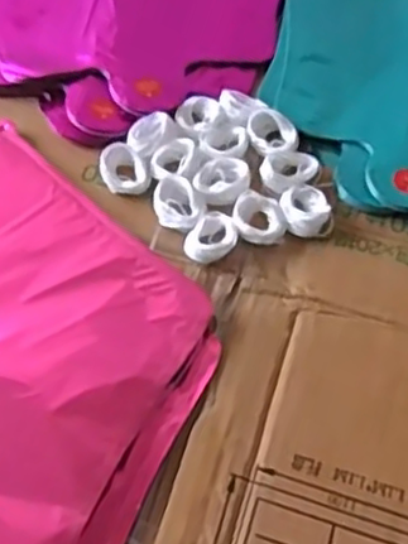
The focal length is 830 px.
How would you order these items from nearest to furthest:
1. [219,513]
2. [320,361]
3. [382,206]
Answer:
1. [219,513]
2. [320,361]
3. [382,206]

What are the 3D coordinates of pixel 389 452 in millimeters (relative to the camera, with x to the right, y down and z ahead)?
(78, 77, 366)

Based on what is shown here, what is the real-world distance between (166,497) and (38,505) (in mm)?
54

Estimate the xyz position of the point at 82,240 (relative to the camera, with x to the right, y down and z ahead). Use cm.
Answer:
(-6.0, -1.6, 40.4)

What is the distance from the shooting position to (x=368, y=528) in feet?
1.15

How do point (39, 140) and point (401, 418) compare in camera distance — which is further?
point (39, 140)

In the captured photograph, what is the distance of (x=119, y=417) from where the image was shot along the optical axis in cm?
35.7

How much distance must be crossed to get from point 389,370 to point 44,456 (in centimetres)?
15.8

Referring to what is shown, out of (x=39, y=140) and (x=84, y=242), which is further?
(x=39, y=140)

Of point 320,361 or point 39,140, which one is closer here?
point 320,361

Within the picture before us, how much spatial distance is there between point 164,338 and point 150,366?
15 millimetres

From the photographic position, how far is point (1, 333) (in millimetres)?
374

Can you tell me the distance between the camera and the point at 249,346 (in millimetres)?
388

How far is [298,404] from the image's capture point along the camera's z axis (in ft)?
1.23

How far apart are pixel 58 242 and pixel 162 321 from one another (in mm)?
68

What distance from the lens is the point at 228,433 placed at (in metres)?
0.37

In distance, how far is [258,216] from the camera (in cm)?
42.1

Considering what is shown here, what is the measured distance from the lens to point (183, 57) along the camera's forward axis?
484 mm

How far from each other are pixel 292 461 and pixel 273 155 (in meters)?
0.16

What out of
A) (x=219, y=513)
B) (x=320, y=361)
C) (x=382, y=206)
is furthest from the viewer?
(x=382, y=206)

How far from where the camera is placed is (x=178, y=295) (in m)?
0.39

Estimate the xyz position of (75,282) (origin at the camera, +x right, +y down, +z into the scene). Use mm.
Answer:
(-62, 5, 392)

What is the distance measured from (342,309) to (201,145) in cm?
11.7
